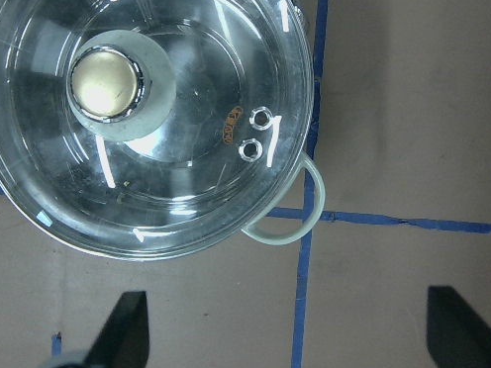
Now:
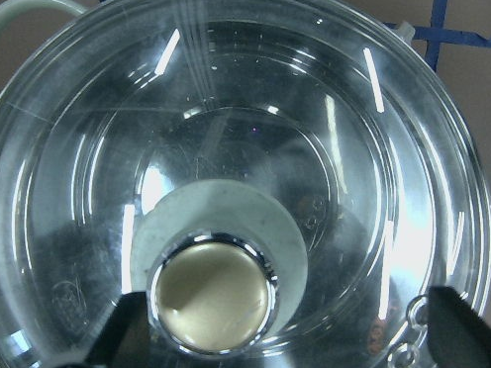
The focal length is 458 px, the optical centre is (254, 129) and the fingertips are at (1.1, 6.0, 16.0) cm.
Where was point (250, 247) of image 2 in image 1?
[131, 59]
